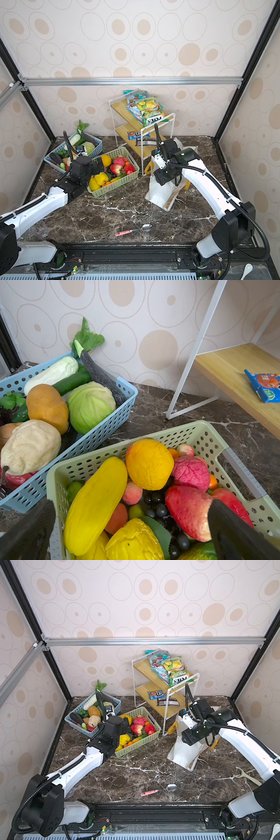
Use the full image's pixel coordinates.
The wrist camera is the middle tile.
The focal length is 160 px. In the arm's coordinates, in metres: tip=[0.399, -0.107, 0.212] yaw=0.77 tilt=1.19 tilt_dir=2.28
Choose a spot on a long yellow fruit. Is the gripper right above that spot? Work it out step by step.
Long yellow fruit: at (94, 502)
Where the gripper would land: (112, 539)
Error right in the image: about -0.025 m
Error up in the image: about 0.033 m
Image right, in the arm's axes = (cos(yaw), sin(yaw)) = (cos(0.77), sin(0.77)) = (0.718, 0.696)
Image up, in the arm's axes = (-sin(yaw), cos(yaw)) = (-0.696, 0.718)
Move = error right * image right + error up * image up = -0.025 * (0.718, 0.696) + 0.033 * (-0.696, 0.718) = (-0.041, 0.006) m
Goal = tip + move = (0.399, -0.107) + (-0.041, 0.006) = (0.358, -0.101) m
Length of the move = sqrt((-0.041)^2 + 0.006^2) = 0.041 m
Lined up (within 0.02 m)? 0.041 >= 0.02, so no
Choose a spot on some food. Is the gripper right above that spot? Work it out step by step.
Food: at (149, 464)
Where the gripper would land: (112, 539)
Error right in the image: about 0.043 m
Error up in the image: about 0.076 m
Image right, in the arm's axes = (cos(yaw), sin(yaw)) = (cos(0.77), sin(0.77)) = (0.718, 0.696)
Image up, in the arm's axes = (-sin(yaw), cos(yaw)) = (-0.696, 0.718)
Move = error right * image right + error up * image up = 0.043 * (0.718, 0.696) + 0.076 * (-0.696, 0.718) = (-0.022, 0.084) m
Goal = tip + move = (0.399, -0.107) + (-0.022, 0.084) = (0.377, -0.023) m
Length of the move = sqrt((-0.022)^2 + 0.084^2) = 0.087 m
Lined up (within 0.02 m)? 0.087 >= 0.02, so no
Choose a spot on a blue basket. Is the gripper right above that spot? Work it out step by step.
Blue basket: at (126, 393)
Where the gripper would land: (112, 539)
Error right in the image: about 0.016 m
Error up in the image: about 0.255 m
Image right, in the arm's axes = (cos(yaw), sin(yaw)) = (cos(0.77), sin(0.77)) = (0.718, 0.696)
Image up, in the arm's axes = (-sin(yaw), cos(yaw)) = (-0.696, 0.718)
Move = error right * image right + error up * image up = 0.016 * (0.718, 0.696) + 0.255 * (-0.696, 0.718) = (-0.166, 0.194) m
Goal = tip + move = (0.399, -0.107) + (-0.166, 0.194) = (0.233, 0.087) m
Length of the move = sqrt((-0.166)^2 + 0.194^2) = 0.255 m
Lined up (within 0.02 m)? 0.255 >= 0.02, so no
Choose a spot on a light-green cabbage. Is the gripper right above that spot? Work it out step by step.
Light-green cabbage: at (89, 406)
Where the gripper would land: (112, 539)
Error right in the image: about -0.052 m
Error up in the image: about 0.175 m
Image right, in the arm's axes = (cos(yaw), sin(yaw)) = (cos(0.77), sin(0.77)) = (0.718, 0.696)
Image up, in the arm's axes = (-sin(yaw), cos(yaw)) = (-0.696, 0.718)
Move = error right * image right + error up * image up = -0.052 * (0.718, 0.696) + 0.175 * (-0.696, 0.718) = (-0.159, 0.089) m
Goal = tip + move = (0.399, -0.107) + (-0.159, 0.089) = (0.240, -0.018) m
Length of the move = sqrt((-0.159)^2 + 0.089^2) = 0.182 m
Lined up (within 0.02 m)? 0.182 >= 0.02, so no
